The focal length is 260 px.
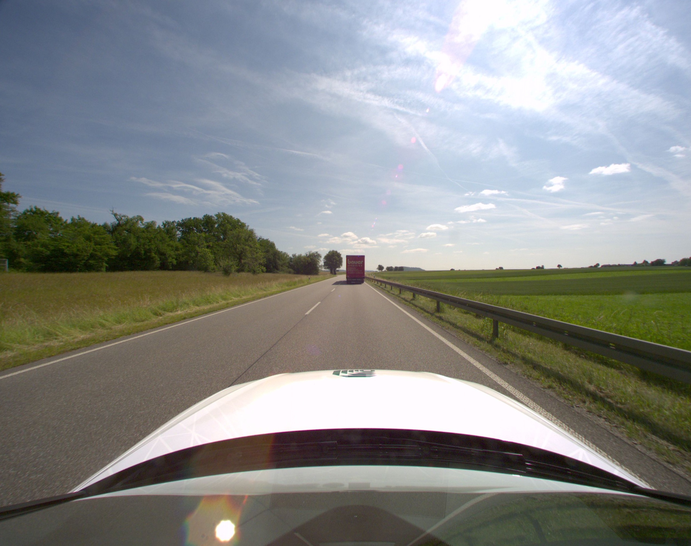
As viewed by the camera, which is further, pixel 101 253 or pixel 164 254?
pixel 164 254

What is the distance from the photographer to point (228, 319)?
8.87m

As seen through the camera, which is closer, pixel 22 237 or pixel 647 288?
pixel 647 288

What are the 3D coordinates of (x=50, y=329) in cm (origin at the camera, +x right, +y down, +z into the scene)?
(-838, 160, 722)

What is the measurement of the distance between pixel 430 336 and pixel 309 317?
14.4 ft

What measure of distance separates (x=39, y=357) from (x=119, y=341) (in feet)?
4.10

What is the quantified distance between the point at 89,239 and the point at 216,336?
66.7 metres

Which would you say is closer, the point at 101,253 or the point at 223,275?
the point at 223,275

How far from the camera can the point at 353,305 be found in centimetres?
1225

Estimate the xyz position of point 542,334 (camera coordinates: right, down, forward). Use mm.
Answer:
(3139, 1012, 4231)

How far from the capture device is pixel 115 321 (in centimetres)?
896

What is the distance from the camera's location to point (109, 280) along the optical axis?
26.8 metres

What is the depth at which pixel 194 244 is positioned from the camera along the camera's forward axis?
256 ft

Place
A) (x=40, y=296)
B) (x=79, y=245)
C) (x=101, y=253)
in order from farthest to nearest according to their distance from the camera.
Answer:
(x=101, y=253)
(x=79, y=245)
(x=40, y=296)

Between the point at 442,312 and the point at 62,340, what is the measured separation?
36.1 feet

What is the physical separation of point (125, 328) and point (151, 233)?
77.6 metres

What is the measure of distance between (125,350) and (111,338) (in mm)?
1601

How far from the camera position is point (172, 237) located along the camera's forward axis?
78.3 m

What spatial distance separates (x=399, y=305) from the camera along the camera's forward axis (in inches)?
468

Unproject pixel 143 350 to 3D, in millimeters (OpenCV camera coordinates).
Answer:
(-4198, 1596, 5253)

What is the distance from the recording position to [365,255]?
1366 inches

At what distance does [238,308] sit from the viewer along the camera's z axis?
11801 mm

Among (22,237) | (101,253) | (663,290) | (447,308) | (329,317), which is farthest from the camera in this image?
(22,237)
